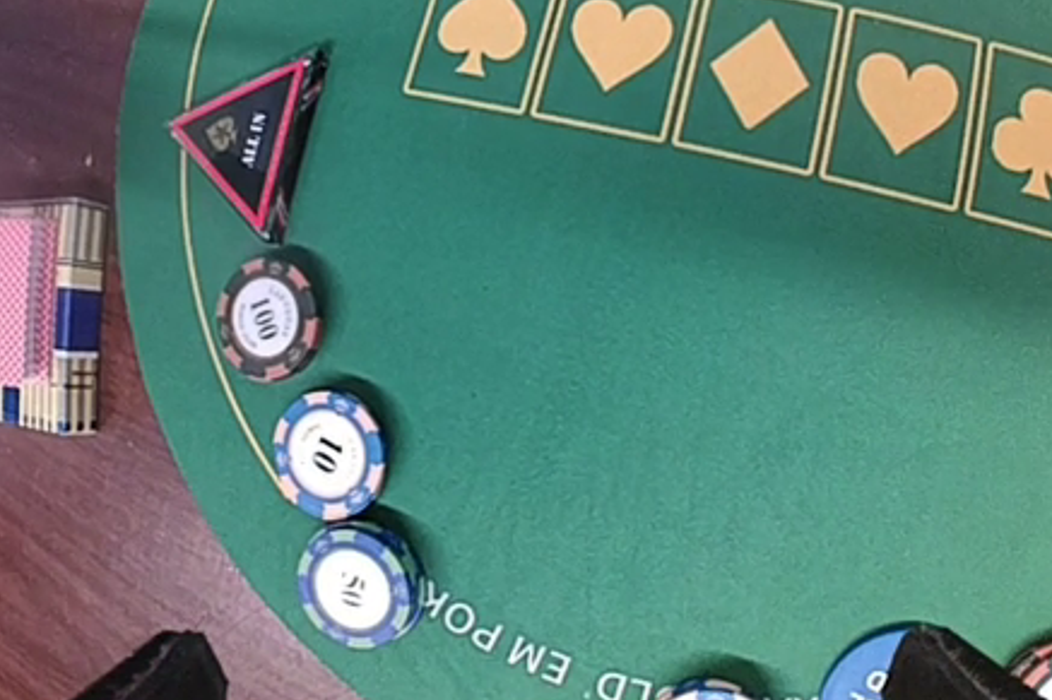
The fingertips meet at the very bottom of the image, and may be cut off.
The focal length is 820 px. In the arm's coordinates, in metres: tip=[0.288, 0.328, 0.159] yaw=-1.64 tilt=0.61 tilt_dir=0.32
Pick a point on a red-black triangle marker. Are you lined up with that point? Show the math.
Red-black triangle marker: at (244, 138)
Where the gripper would land, going straight down: (682, 512)
Gap right in the picture ≈ -0.142 m
Gap up in the picture ≈ 0.122 m
Picture right, in the arm's axes = (cos(yaw), sin(yaw)) = (cos(-1.64), sin(-1.64)) = (-0.069, -0.998)
Picture up, in the arm's axes = (-sin(yaw), cos(yaw)) = (0.998, -0.069)
Move = gap right * picture right + gap up * picture up = -0.142 * (-0.069, -0.998) + 0.122 * (0.998, -0.069) = (0.132, 0.133) m
Target = tip + move = (0.288, 0.328) + (0.132, 0.133) = (0.420, 0.461) m
Length of the move = sqrt(0.132^2 + 0.133^2) = 0.187 m
Lined up (within 0.02 m)? 0.187 >= 0.02, so no
